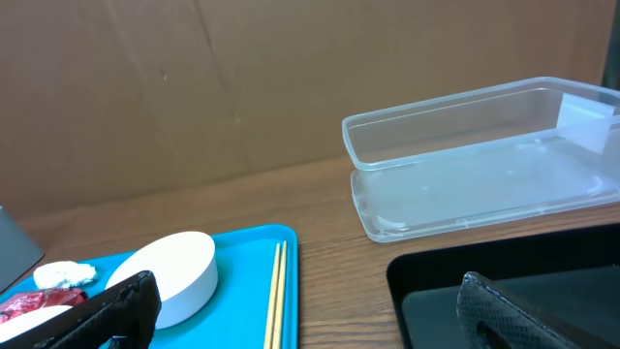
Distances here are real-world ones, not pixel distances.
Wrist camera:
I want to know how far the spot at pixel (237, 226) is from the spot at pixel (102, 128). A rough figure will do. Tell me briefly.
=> Around 36 cm, point to point.
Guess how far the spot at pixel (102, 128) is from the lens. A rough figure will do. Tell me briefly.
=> The depth is 61 cm.
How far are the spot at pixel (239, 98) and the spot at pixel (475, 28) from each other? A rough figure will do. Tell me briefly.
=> About 43 cm apart.
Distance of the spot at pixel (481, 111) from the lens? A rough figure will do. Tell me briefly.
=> It's roughly 49 cm from the lens.
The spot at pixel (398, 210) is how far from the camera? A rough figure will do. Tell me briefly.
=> Roughly 38 cm from the viewpoint.
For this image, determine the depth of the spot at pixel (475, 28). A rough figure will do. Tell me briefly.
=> Roughly 53 cm.
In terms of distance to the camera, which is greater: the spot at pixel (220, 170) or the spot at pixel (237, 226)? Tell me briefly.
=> Farther: the spot at pixel (220, 170)
